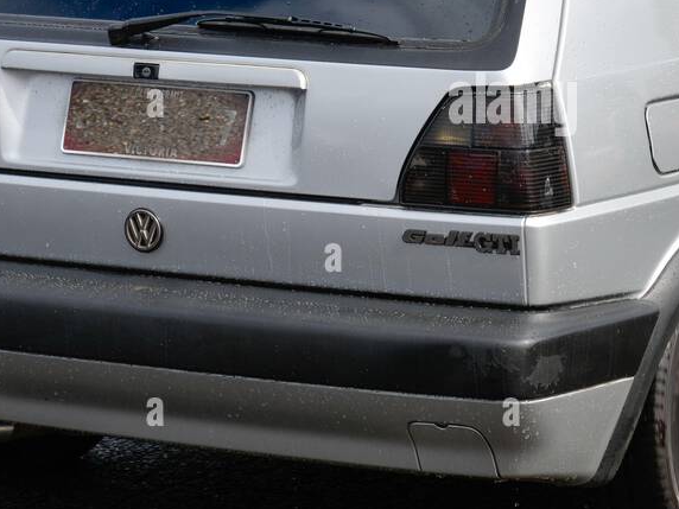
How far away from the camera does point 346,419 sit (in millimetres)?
3903

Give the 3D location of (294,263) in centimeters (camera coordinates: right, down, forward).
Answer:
(-8, 2, 395)

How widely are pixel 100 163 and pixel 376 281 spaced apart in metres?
0.61

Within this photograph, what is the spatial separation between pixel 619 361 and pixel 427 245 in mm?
409

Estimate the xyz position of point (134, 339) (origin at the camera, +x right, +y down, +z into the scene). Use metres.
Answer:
(-0.37, 0.16, 4.03)

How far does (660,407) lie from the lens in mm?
4056

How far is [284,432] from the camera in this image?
398cm

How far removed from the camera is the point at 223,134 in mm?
4032

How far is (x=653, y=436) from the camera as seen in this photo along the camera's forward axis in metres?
4.09

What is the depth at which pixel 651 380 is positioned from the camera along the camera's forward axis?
13.2ft

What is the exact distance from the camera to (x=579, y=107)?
12.6ft

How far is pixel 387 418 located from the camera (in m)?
3.87

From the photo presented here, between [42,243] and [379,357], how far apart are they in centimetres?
76

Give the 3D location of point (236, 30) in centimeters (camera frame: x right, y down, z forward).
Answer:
(-19, -42, 405)

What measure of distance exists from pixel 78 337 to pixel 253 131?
1.66ft

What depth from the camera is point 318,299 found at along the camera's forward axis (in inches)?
155

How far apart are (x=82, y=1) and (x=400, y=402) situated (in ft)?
3.46

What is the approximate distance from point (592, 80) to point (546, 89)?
12 centimetres
